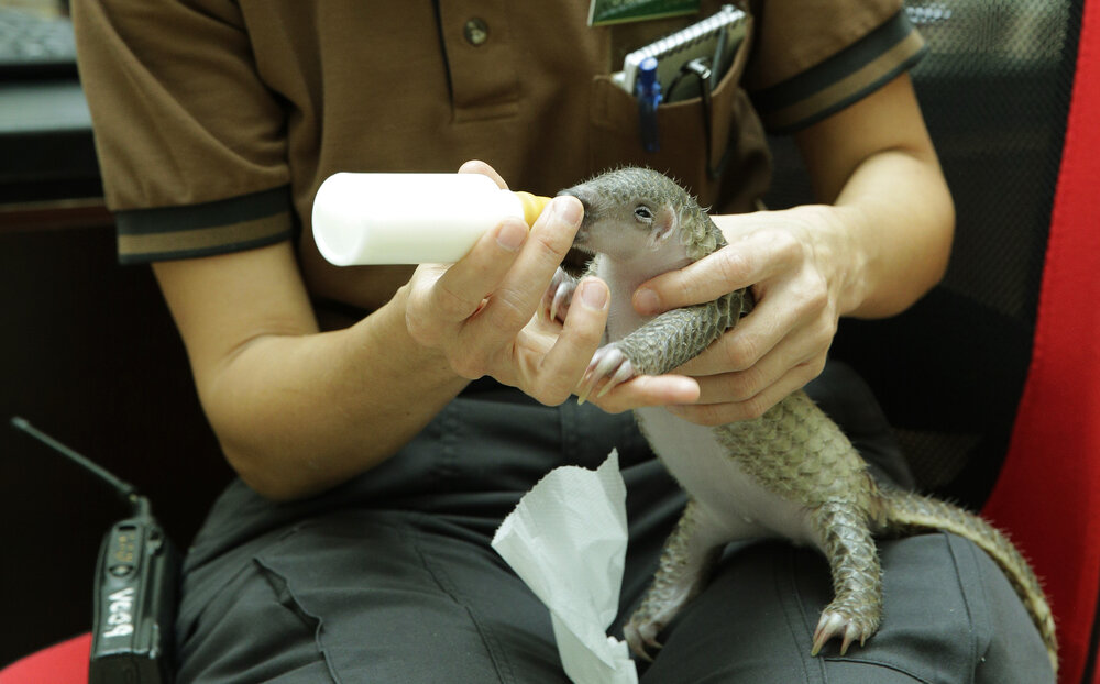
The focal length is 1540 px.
In terms of distance to the camera, which is greater: the baby pangolin at (x=744, y=454) or the white feeding bottle at (x=411, y=217)? Tell me briefly.
=> The baby pangolin sits farther back.
Distance of the blue pen at (x=648, y=102) from the lens? [centimetres] Tell me briefly.
=> 99.8 centimetres from the camera.
Report the depth value at the surface at (x=343, y=550). [centimetres] Tell me briefly.
=> 95.9 centimetres.
Q: distance between the blue pen at (x=648, y=102) and the baby pangolin at (x=744, y=454)? [centimetres] Tell me briefly.
=> It comes to 23.8 centimetres.
Quick one: depth of the surface at (x=380, y=510)? [centimetres] Tell me briefly.
=> Its depth is about 102.1 centimetres.
Determine whether the surface at (x=345, y=530) is positioned at a distance of less than 200 centimetres from the camera.
=> yep
200 centimetres: is the surface at (x=1074, y=125) farther than that from the camera?
=> nope
